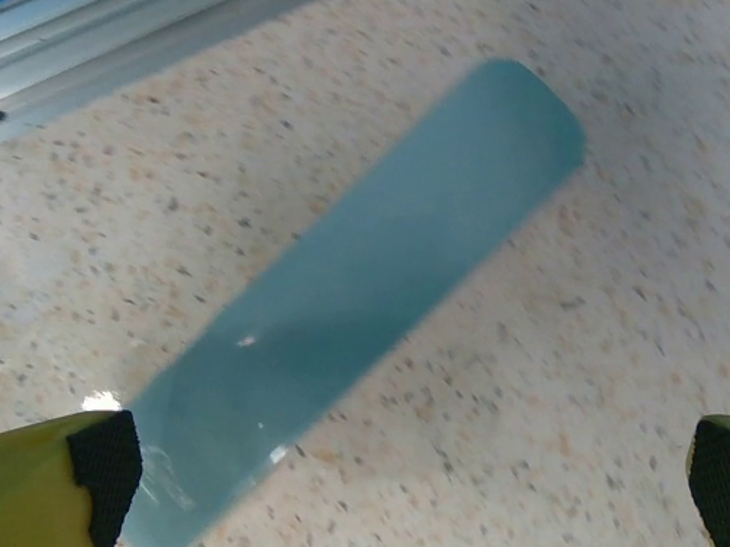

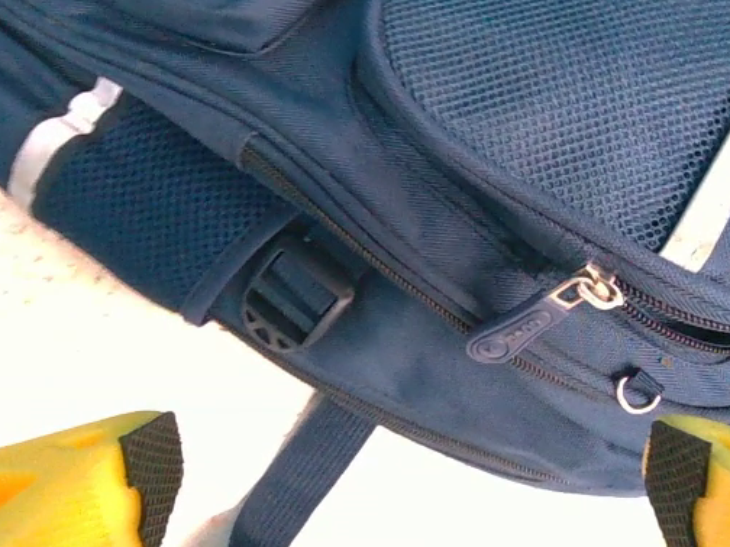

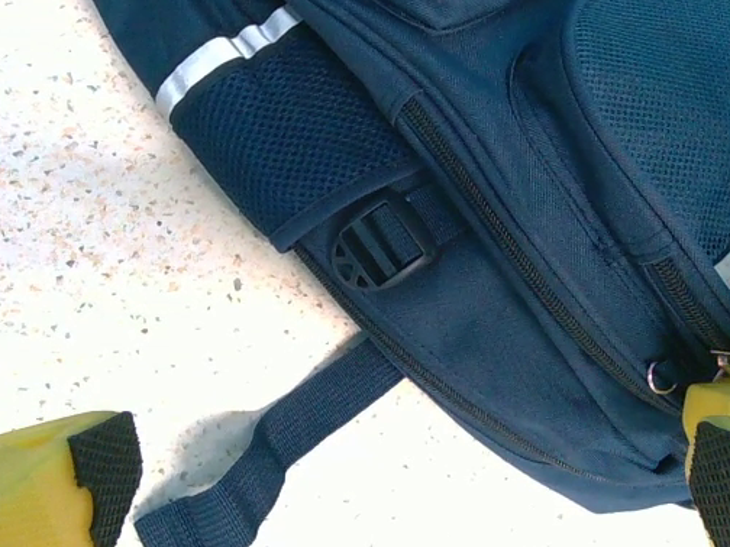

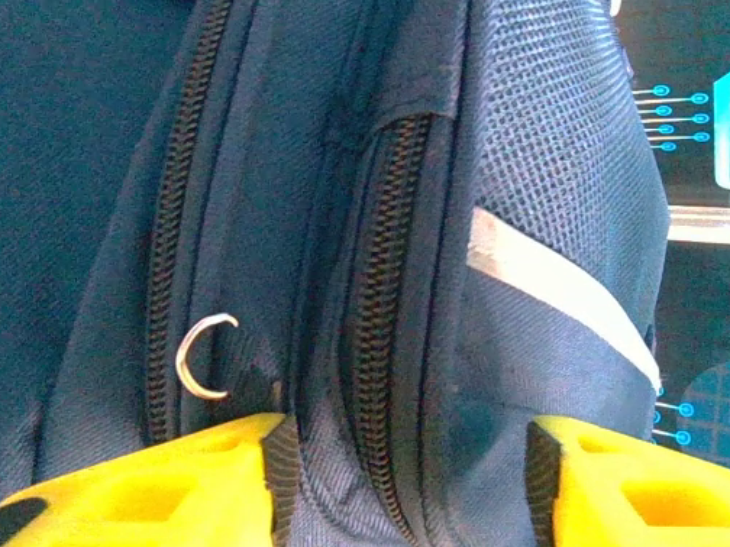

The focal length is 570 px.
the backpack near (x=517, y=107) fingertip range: 5.9 centimetres
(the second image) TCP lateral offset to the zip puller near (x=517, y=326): 2.9 centimetres to the right
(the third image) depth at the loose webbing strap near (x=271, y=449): 22.4 centimetres
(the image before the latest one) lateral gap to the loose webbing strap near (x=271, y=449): 5.5 centimetres to the left
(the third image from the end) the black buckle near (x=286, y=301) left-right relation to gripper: left
